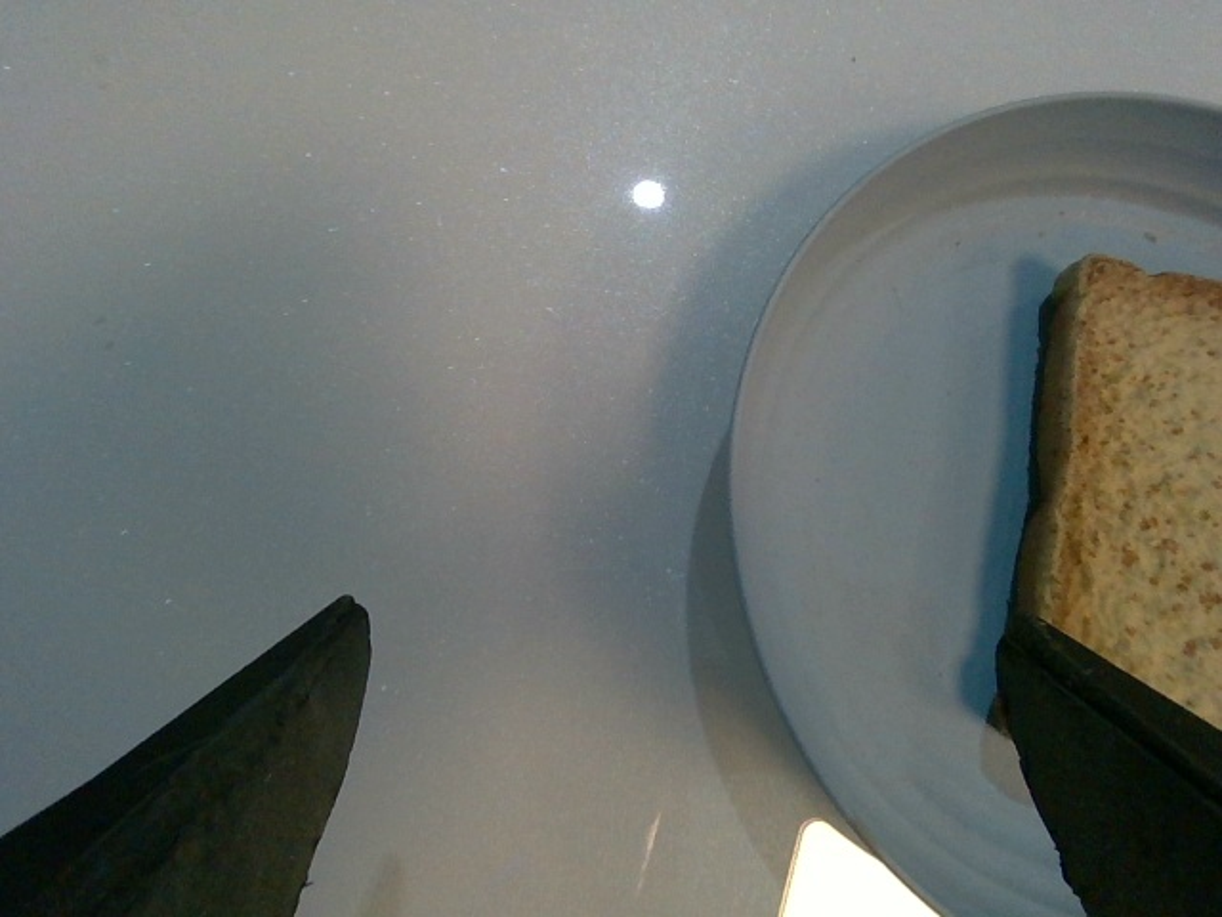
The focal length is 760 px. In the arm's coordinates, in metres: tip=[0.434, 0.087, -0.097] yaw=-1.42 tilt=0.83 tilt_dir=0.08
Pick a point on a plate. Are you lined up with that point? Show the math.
Plate: pixel (879, 478)
Where the gripper would land if it went straight down: (615, 662)
Error right in the image: about 0.061 m
Error up in the image: about 0.043 m
Image right, in the arm's axes = (cos(yaw), sin(yaw)) = (cos(-1.42), sin(-1.42)) = (0.150, -0.989)
Image up, in the arm's axes = (-sin(yaw), cos(yaw)) = (0.989, 0.150)
Move = error right * image right + error up * image up = 0.061 * (0.150, -0.989) + 0.043 * (0.989, 0.150) = (0.052, -0.054) m
Goal = tip + move = (0.434, 0.087) + (0.052, -0.054) = (0.486, 0.033) m
Distance to move = sqrt(0.052^2 + (-0.054)^2) = 0.075 m
Lined up (within 0.02 m)? 0.075 >= 0.02, so no
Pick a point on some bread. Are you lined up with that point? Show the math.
Bread: pixel (1137, 497)
Where the gripper would land if it went straight down: (615, 662)
Error right in the image: about 0.105 m
Error up in the image: about 0.034 m
Image right, in the arm's axes = (cos(yaw), sin(yaw)) = (cos(-1.42), sin(-1.42)) = (0.150, -0.989)
Image up, in the arm's axes = (-sin(yaw), cos(yaw)) = (0.989, 0.150)
Move = error right * image right + error up * image up = 0.105 * (0.150, -0.989) + 0.034 * (0.989, 0.150) = (0.049, -0.099) m
Goal = tip + move = (0.434, 0.087) + (0.049, -0.099) = (0.483, -0.012) m
Distance to move = sqrt(0.049^2 + (-0.099)^2) = 0.110 m
Lined up (within 0.02 m)? 0.110 >= 0.02, so no
